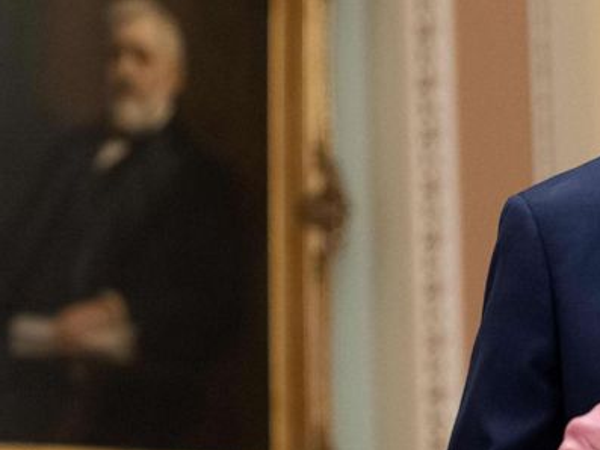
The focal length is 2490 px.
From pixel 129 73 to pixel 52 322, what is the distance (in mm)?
1023

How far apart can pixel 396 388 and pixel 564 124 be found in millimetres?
1955

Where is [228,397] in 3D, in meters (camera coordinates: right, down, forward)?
(-0.27, 0.65, 9.42)

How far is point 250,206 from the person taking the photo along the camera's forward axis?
9587 mm

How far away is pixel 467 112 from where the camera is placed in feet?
30.3

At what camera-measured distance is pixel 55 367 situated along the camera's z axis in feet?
29.5

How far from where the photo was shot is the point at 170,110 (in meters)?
9.44

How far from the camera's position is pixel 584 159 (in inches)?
306

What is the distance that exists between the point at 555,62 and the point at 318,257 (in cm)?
177

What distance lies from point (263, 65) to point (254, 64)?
0.04 meters

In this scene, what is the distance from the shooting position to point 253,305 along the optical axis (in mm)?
9530

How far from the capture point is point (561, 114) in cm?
799

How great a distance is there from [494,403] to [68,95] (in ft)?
19.4

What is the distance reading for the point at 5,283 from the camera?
8.94 metres

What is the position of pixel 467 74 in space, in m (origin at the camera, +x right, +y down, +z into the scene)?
(0.62, -0.56, 9.23)

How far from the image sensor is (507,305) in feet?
11.5

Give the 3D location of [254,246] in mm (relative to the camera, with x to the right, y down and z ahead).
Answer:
(-173, 84, 9570)

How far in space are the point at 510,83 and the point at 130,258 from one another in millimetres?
1553
